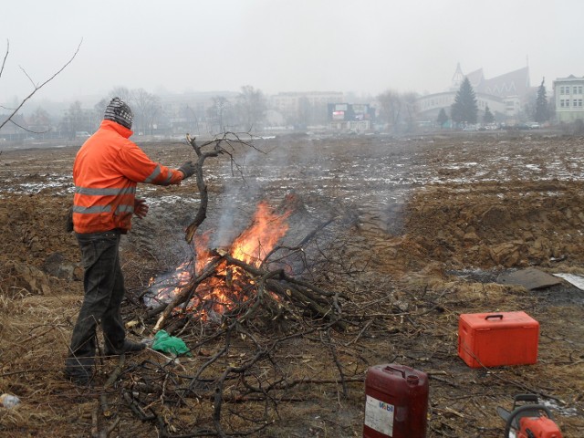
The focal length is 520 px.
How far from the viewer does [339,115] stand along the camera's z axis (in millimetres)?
67938

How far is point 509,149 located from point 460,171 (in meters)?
9.84

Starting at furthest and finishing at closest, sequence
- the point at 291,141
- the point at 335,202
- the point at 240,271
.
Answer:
the point at 291,141 → the point at 335,202 → the point at 240,271

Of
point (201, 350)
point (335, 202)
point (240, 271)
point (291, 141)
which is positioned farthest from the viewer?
point (291, 141)

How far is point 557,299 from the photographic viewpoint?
675 cm

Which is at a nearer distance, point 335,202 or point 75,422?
point 75,422

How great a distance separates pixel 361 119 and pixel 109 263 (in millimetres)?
66302

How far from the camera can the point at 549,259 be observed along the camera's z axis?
906 cm

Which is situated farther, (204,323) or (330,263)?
(330,263)

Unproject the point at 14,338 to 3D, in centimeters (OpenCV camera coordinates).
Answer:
(-237, 103, 448)

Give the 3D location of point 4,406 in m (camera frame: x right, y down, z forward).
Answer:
(-1.93, 1.26, 3.52)

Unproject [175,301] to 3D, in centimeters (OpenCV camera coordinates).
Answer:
(-120, 85, 541)

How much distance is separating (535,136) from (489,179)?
918 inches

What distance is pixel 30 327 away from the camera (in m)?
4.77

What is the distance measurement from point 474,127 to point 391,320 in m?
58.0

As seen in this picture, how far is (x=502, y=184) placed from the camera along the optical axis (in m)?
13.4

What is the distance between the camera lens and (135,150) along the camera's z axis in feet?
13.6

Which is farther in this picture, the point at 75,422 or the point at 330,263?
the point at 330,263

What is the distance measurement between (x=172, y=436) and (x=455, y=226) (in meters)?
8.24

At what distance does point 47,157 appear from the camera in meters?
26.4

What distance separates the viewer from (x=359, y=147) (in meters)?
28.9

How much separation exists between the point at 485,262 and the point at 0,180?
46.5 ft

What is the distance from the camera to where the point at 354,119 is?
6781 cm
